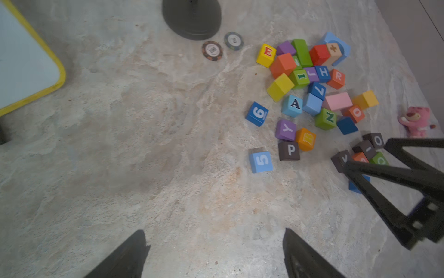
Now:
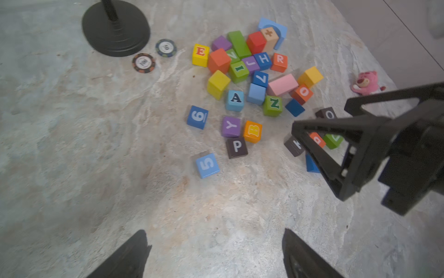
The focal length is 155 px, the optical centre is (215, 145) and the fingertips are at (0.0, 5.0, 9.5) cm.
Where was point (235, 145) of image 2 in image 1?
[290, 148]
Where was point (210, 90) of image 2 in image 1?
[271, 91]
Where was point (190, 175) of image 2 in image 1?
[243, 167]
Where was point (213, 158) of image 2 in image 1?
[268, 156]
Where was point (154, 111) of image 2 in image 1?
[216, 99]
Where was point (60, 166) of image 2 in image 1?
[129, 131]
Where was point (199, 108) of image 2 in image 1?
[260, 106]
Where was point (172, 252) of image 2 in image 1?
[220, 235]
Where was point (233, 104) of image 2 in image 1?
[292, 109]
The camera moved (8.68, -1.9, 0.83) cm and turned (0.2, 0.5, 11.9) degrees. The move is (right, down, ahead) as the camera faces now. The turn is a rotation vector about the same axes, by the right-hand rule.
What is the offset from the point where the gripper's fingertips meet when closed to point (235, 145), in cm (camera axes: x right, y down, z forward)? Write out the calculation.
Match in image 1: (290, 148)
Lens distortion: small
Without the rotation = (290, 148) rotated by (-0.2, -0.5, -11.9) degrees = (287, 133)
Shift in x = 287 − 235 = 52 px
Pixels from centre = 287 − 215 = 72 px
Depth = (focal length × move right − pixels from centre × move ahead) ÷ shift = (155 × 8.68 − 72 × 0.83) ÷ 52 = (1345.4 − 59.76) ÷ 52 = 1285.64 ÷ 52 = 24.7 cm
Right of the camera = (x − centre x) × depth ÷ focal length = (235 − 215) × 24.7 ÷ 155 = 3.2 cm
Down from the camera = (y − centre y) × depth ÷ focal length = (145 − 145) × 24.7 ÷ 155 = 0.0 cm
From the fingertips = (right, down, depth) − fingertips = (3.2, 0.0, 24.7) − (0.0, 5.0, 9.5) = (3.2, -5.0, 15.2) cm
Between the fingers? no
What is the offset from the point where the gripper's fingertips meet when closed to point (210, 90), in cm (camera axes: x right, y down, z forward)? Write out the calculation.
Match in image 1: (271, 91)
Lens distortion: small
Without the rotation = (271, 91) rotated by (-0.2, -0.5, -11.9) degrees = (257, 82)
Shift in x = 257 − 210 = 47 px
Pixels from centre = 257 − 215 = 42 px
Depth = (focal length × move right − pixels from centre × move ahead) ÷ shift = (155 × 8.68 − 42 × 0.83) ÷ 47 = (1345.4 − 34.86) ÷ 47 = 1310.54 ÷ 47 = 27.9 cm
Right of the camera ≈ -1.0 cm
Down from the camera ≈ -9.3 cm
From the fingertips = (right, down, depth) − fingertips = (-1.0, -9.3, 27.9) − (0.0, 5.0, 9.5) = (-1.0, -14.3, 18.4) cm
Between the fingers? no
